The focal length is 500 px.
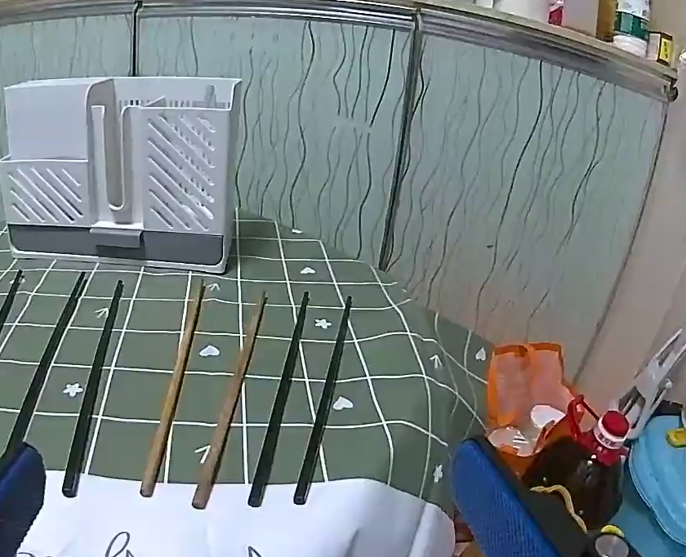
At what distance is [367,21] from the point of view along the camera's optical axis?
2.244 ft

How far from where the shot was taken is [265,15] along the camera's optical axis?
0.689 metres

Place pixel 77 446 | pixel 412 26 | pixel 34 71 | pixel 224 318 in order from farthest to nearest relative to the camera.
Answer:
1. pixel 34 71
2. pixel 412 26
3. pixel 224 318
4. pixel 77 446

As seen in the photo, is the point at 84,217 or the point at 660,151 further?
the point at 660,151

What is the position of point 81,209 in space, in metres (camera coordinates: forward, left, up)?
(0.437, 0.250, 0.071)

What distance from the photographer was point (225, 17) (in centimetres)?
69.3

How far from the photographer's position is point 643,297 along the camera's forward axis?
732 mm

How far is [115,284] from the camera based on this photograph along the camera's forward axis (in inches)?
17.07

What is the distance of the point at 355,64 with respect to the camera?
2.343 feet

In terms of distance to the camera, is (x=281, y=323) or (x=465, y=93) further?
(x=465, y=93)

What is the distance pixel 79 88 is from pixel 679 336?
0.846 metres

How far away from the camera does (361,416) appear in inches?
13.54

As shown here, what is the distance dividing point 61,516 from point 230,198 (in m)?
0.330

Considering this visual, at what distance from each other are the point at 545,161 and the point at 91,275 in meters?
0.664

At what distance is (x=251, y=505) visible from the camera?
0.851ft

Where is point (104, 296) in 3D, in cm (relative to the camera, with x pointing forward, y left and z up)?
(41.5, 21.3, -1.5)

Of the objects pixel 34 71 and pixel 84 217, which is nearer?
pixel 84 217

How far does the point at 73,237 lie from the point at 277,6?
0.473 m

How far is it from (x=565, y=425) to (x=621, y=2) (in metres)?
0.681

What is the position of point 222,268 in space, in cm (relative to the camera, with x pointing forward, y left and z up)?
(48.4, 11.8, 1.1)

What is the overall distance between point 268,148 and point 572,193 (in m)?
0.502

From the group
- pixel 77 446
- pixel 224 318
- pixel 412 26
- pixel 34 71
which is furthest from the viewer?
pixel 34 71

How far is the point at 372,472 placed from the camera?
30.2 centimetres
